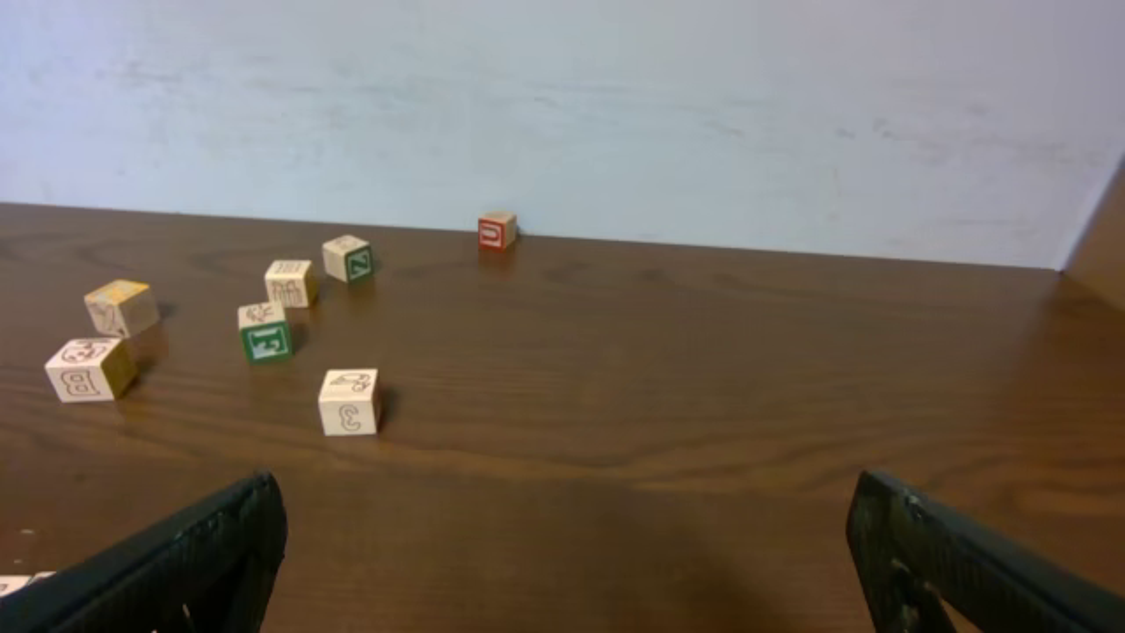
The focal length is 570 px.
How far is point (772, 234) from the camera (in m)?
0.609
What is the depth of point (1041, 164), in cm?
56.4
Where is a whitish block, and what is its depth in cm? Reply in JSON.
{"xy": [348, 389], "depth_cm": 33.4}
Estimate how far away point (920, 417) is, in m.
0.387
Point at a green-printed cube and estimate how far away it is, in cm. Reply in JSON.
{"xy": [264, 326], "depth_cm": 38.7}
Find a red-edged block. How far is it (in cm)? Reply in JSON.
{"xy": [498, 222], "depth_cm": 56.0}
